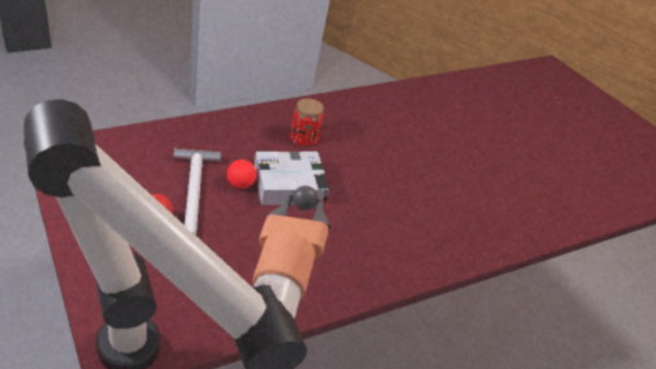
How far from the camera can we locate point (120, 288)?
0.860 m

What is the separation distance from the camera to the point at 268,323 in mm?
734

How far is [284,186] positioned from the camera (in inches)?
52.94

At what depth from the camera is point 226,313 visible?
2.389ft

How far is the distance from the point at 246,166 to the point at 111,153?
0.336 meters

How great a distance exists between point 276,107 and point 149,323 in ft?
2.614

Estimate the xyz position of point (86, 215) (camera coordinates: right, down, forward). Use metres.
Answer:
(-0.309, 0.039, 0.741)

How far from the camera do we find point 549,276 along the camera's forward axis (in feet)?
8.860

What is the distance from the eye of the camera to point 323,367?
7.005 feet

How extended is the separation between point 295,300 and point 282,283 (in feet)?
0.095

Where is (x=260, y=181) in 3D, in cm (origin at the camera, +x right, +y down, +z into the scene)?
(-15.4, -0.7, 136.3)

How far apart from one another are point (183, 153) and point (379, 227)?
0.487 m

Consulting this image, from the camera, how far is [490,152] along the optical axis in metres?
1.673

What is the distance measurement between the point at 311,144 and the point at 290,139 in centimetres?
5.8

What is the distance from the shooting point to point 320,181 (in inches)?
54.39

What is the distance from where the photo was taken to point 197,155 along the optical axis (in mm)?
1405

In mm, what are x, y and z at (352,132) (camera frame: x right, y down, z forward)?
(61, -137, 1630)
